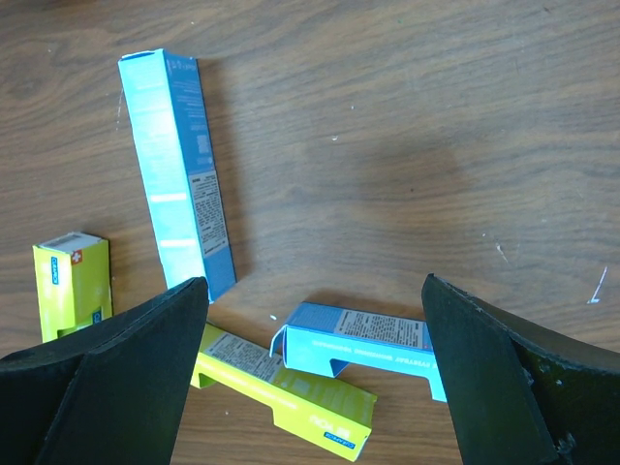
From the jaws, how far left or right is the yellow carton at column 72, row 262? No need to be exact. Answer: 7 inches left.
how far r the fingers from the light blue carton at column 322, row 338
No need to be exact. Answer: 4 inches.
